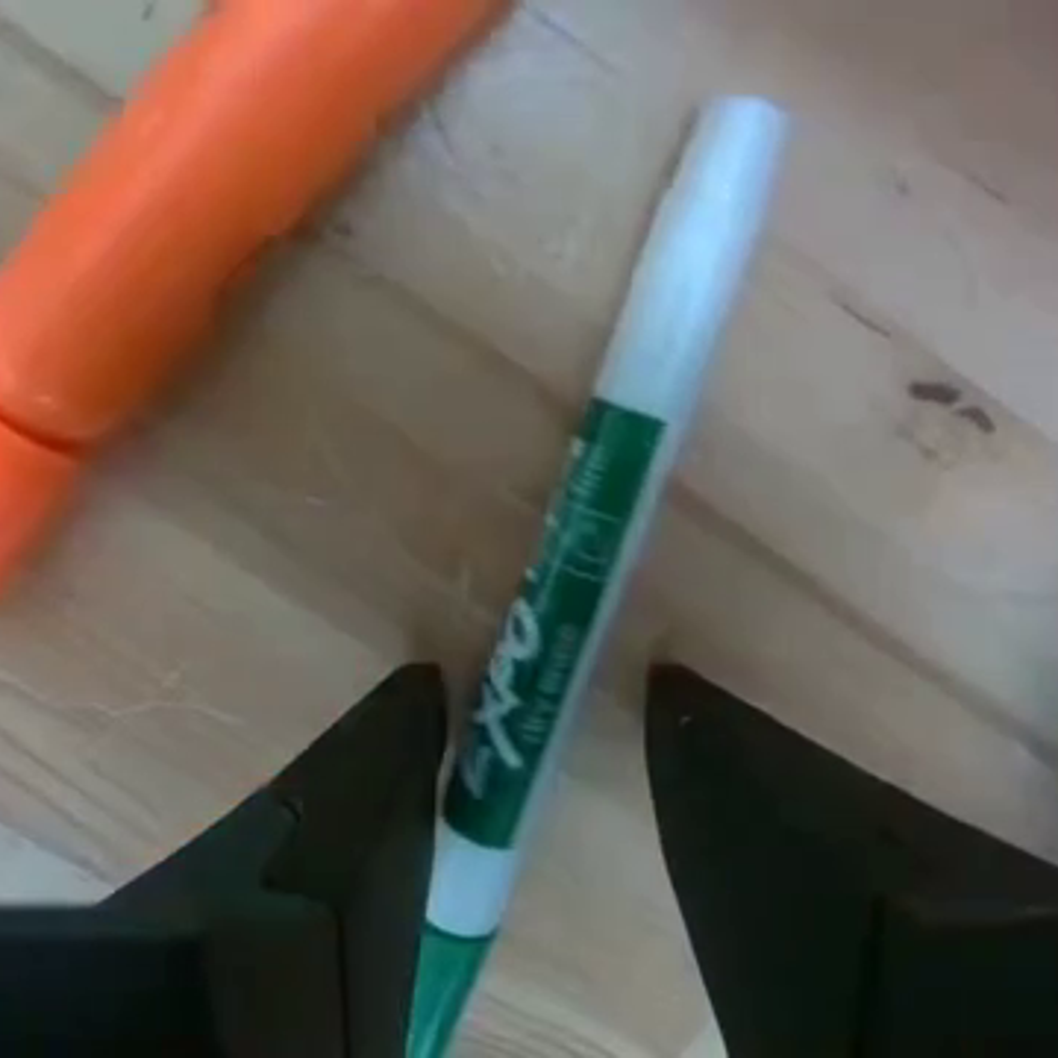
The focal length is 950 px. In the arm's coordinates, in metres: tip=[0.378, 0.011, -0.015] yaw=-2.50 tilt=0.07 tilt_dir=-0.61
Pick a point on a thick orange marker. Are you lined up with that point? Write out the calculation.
Thick orange marker: pixel (119, 295)
Going straight down, the gripper lands at: (540, 696)
Offset right in the picture ≈ -0.039 m
Offset up in the picture ≈ 0.045 m
Picture right, in the arm's axes = (cos(yaw), sin(yaw)) = (cos(-2.50), sin(-2.50)) = (-0.801, -0.598)
Picture up, in the arm's axes = (-sin(yaw), cos(yaw)) = (0.598, -0.801)
Move = offset right · picture right + offset up · picture up = -0.039 · (-0.801, -0.598) + 0.045 · (0.598, -0.801) = (0.058, -0.013) m
Goal = tip + move = (0.378, 0.011) + (0.058, -0.013) = (0.436, -0.002) m
Distance to move = √(0.058² + (-0.013)²) = 0.059 m
Lined up (within 0.02 m)? 0.059 ≥ 0.02, so no
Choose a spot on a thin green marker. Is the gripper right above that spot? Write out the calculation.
Thin green marker: pixel (577, 559)
Going straight down, the gripper lands at: (540, 696)
Offset right in the picture ≈ 0.002 m
Offset up in the picture ≈ 0.020 m
Picture right, in the arm's axes = (cos(yaw), sin(yaw)) = (cos(-2.50), sin(-2.50)) = (-0.801, -0.598)
Picture up, in the arm's axes = (-sin(yaw), cos(yaw)) = (0.598, -0.801)
Move = offset right · picture right + offset up · picture up = 0.002 · (-0.801, -0.598) + 0.020 · (0.598, -0.801) = (0.010, -0.017) m
Goal = tip + move = (0.378, 0.011) + (0.010, -0.017) = (0.388, -0.006) m
Distance to move = √(0.010² + (-0.017)²) = 0.01972 m
Lined up (within 0.02 m)? 0.01972 < 0.02, so yes
